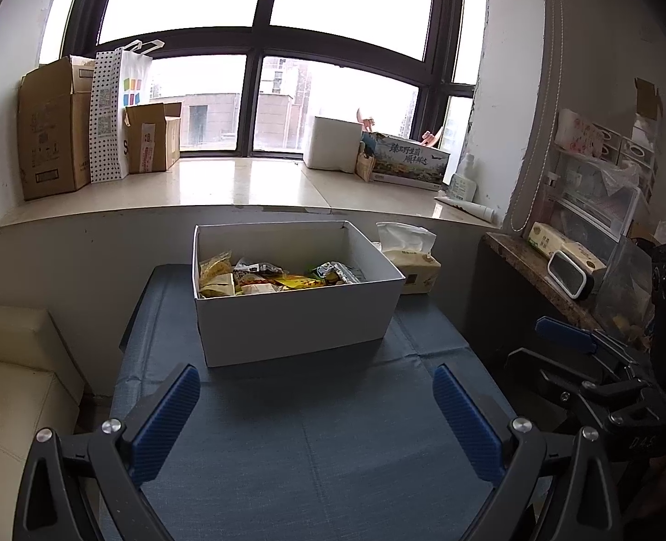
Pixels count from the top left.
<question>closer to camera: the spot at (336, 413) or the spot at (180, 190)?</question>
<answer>the spot at (336, 413)</answer>
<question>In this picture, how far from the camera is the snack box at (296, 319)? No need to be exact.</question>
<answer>36 cm</answer>
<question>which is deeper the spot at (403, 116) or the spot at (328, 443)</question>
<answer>the spot at (403, 116)</answer>
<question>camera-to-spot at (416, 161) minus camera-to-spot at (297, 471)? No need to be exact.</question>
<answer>65 cm</answer>
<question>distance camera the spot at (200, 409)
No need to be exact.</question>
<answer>29 cm</answer>
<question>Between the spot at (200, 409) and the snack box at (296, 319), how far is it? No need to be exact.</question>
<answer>17 cm</answer>
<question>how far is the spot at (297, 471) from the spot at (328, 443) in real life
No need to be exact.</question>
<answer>5 cm</answer>
